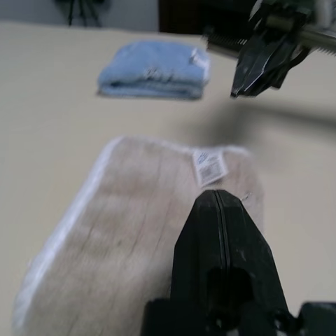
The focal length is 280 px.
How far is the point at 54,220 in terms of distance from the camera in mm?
237

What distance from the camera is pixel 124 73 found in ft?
1.32

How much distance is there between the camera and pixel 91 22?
2.34 metres

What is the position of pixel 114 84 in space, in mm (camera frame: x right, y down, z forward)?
(-80, -124, 418)

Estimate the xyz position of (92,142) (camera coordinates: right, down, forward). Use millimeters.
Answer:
(-87, -29, 328)

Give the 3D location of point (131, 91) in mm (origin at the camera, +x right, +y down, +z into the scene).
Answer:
(-54, -113, 414)

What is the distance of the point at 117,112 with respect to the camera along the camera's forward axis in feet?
1.26

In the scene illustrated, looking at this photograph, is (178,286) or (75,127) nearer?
(178,286)

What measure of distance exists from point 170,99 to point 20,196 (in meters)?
0.24

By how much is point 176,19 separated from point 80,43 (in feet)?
5.23

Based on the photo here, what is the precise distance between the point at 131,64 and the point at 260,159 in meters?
0.24

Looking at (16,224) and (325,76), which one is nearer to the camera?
(16,224)

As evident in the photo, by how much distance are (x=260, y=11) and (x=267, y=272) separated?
20.8cm

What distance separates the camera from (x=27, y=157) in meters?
0.31

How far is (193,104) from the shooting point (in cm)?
40.1

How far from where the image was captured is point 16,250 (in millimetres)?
214

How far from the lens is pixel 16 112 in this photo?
388 mm

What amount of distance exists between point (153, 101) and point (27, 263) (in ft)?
0.90

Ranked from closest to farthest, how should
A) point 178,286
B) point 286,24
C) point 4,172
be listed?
point 178,286
point 286,24
point 4,172

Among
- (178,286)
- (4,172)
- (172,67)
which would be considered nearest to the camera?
(178,286)

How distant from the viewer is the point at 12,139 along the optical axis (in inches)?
13.20

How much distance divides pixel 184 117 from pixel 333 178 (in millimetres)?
195

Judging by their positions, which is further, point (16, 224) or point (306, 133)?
point (306, 133)
